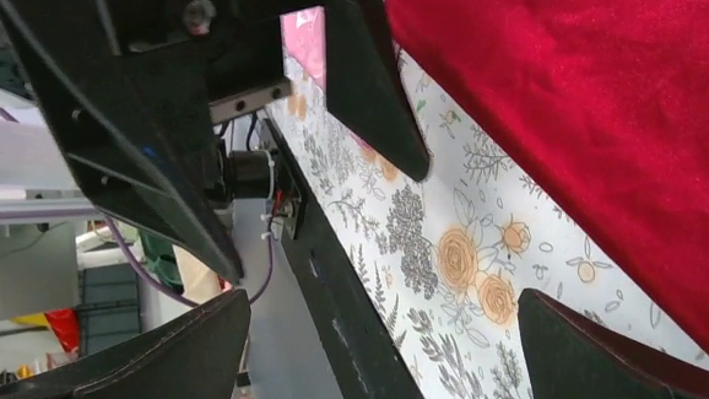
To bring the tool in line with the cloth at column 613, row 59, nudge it right.
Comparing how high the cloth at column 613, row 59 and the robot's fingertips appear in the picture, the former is higher.
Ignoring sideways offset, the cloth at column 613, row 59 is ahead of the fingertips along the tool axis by 0.101 metres.
